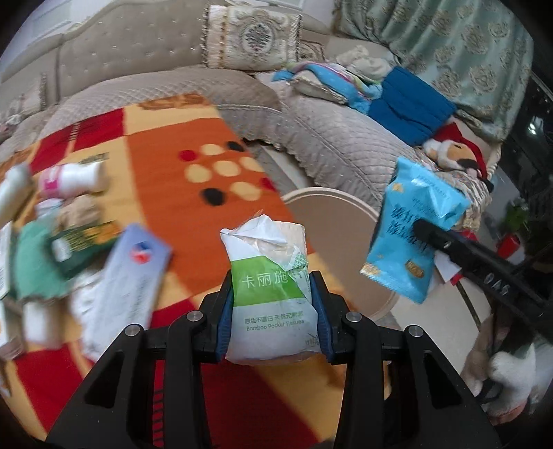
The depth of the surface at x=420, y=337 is 6.1 cm.
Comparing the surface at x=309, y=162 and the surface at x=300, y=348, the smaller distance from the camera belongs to the surface at x=300, y=348.
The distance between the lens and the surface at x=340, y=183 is 84.3 cm.
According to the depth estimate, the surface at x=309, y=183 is 106.9 cm from the camera.
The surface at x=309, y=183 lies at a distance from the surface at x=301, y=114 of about 36.7 cm.
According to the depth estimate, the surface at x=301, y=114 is 97.4 cm from the camera.
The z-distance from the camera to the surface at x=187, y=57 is 100.3 cm.
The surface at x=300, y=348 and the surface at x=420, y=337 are 5.7 cm apart.
